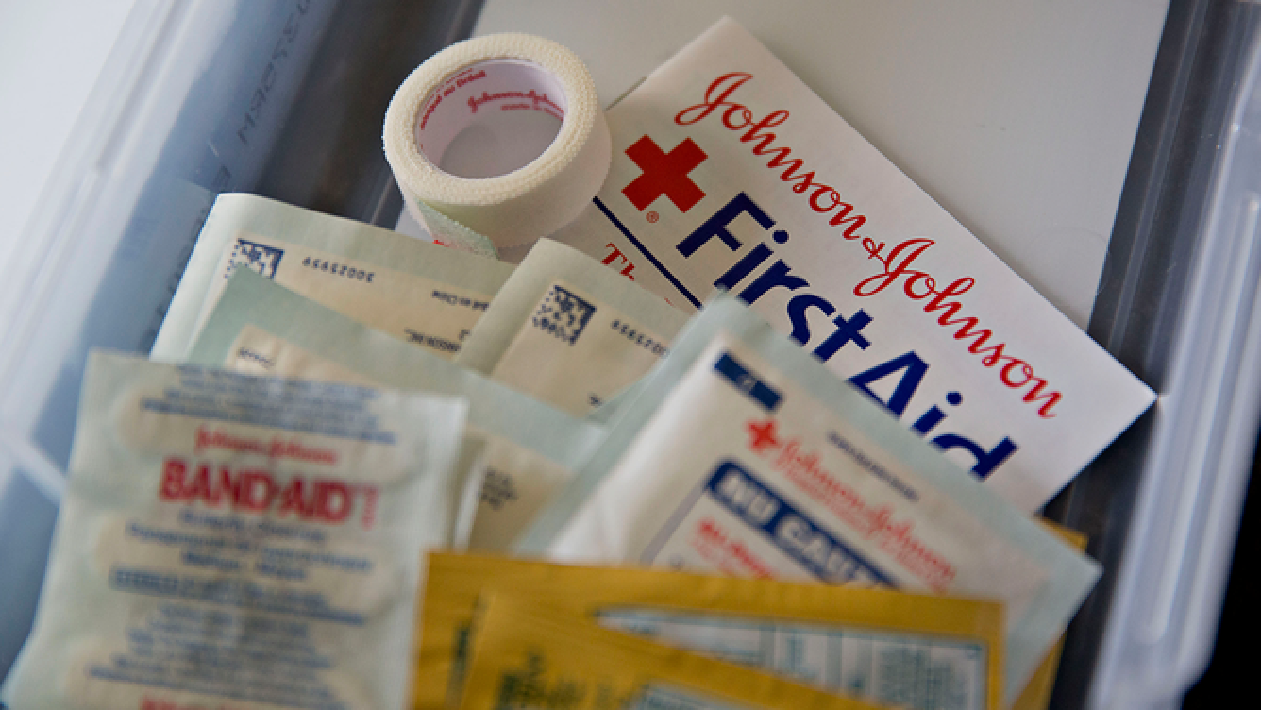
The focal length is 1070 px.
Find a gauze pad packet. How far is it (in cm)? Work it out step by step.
Pixel: (391, 363)
Opposite edges: (221, 299), (569, 476)
Apparent span = sqrt((569 - 221)^2 + (476 - 299)^2) = 390 px
True span: about 6.4 cm
Distance from the camera = focal length * true span / apparent span = 1070 * 6.4 / 390 = 17.6 cm
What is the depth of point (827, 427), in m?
0.168
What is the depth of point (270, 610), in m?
0.161
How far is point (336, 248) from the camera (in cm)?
19.9
